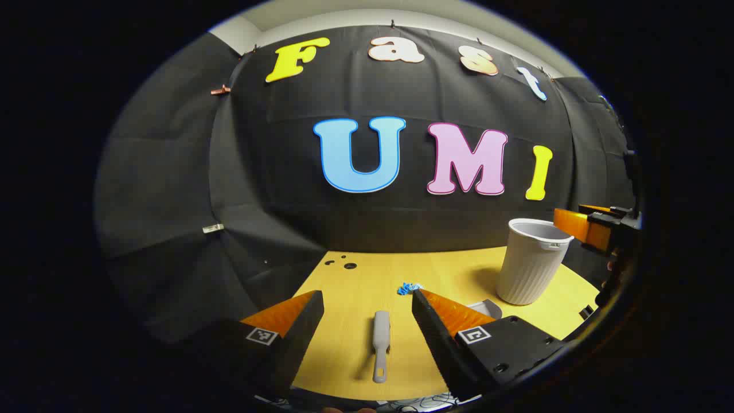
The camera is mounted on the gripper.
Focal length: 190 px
Operator: What's the range from the camera to the spot at pixel 404,217? Give it in mm.
Robot: 689
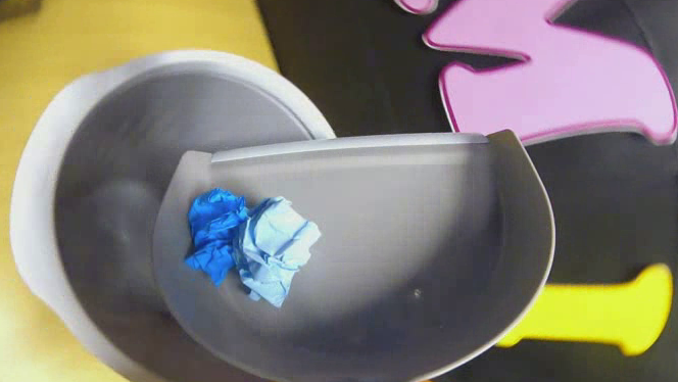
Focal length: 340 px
Operator: What's the range from the camera to the dustpan at pixel 402,263? Give it in mm.
Robot: 167
